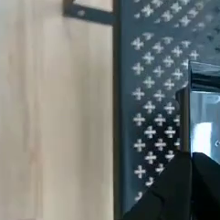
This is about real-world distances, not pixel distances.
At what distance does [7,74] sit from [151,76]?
6.02 inches

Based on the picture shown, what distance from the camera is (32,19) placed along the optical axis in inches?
11.89

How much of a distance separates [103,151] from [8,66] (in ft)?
0.400

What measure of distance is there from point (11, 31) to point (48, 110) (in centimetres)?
8.0

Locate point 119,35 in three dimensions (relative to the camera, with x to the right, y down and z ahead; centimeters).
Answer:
(0.6, -4.6, 18.4)

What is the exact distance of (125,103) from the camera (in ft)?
0.591

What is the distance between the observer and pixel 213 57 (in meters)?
0.216

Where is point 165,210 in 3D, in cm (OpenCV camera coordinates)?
(1.2, 2.2, 6.3)

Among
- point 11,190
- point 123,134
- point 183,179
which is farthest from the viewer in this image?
point 11,190

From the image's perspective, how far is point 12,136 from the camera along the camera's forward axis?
0.285 meters

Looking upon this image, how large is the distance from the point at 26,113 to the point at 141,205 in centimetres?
24.1

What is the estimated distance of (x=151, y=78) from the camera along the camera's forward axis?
190 millimetres

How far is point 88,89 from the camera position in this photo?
0.319 m

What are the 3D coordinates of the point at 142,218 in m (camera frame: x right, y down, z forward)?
(0.007, 0.022, 0.061)

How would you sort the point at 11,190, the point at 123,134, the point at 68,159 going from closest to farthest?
the point at 123,134 → the point at 11,190 → the point at 68,159

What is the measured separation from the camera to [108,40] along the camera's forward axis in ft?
1.093

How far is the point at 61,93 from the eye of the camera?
12.09 inches

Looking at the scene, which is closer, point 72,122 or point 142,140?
point 142,140

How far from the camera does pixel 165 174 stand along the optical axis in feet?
0.270

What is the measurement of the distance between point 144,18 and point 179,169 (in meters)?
0.131

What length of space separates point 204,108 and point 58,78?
200 millimetres

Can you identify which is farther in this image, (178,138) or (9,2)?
(9,2)

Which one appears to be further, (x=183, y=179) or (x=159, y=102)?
(x=159, y=102)
